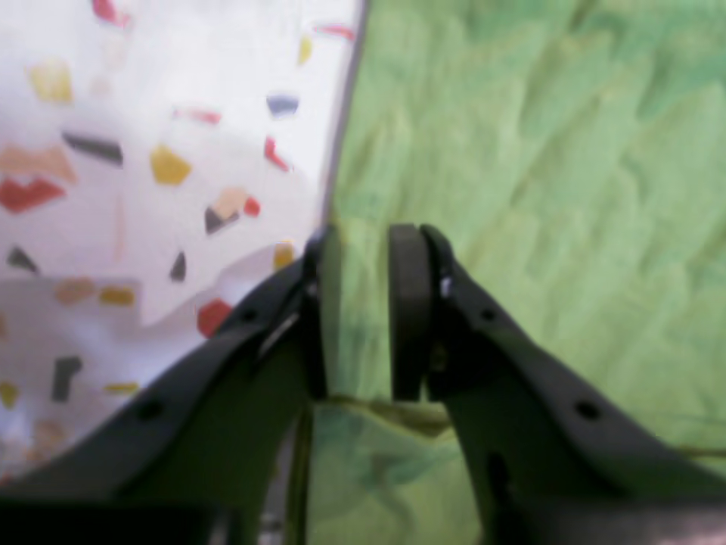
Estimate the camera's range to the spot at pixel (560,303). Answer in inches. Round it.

The depth is 6 in.

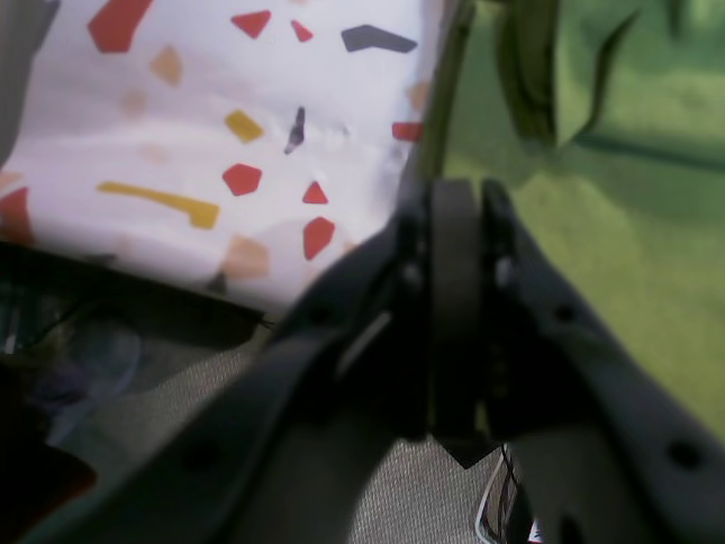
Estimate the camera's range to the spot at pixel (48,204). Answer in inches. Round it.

The depth is 6 in.

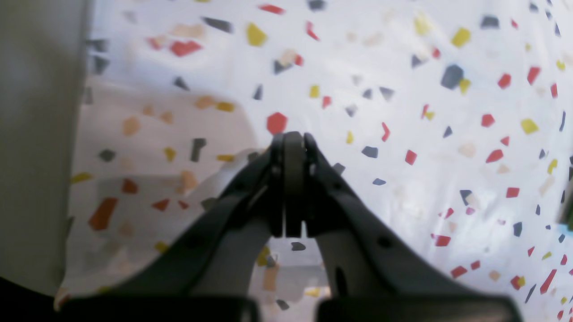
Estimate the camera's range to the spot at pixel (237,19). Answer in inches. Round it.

The depth is 5 in.

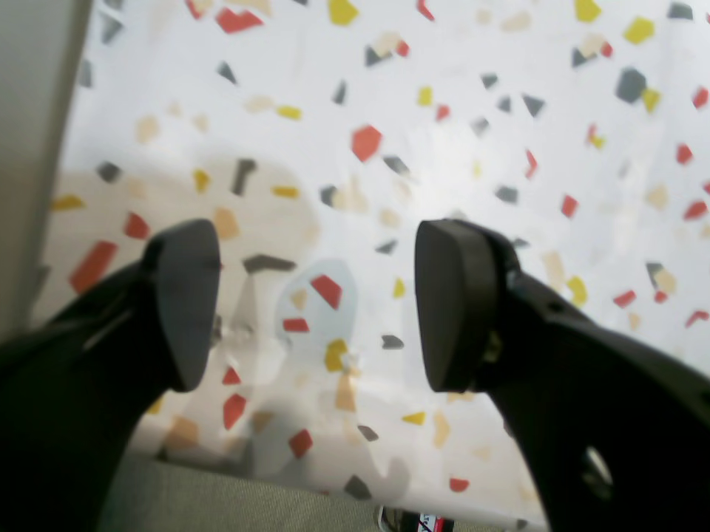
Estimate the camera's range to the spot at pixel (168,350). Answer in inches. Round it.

The depth is 3 in.

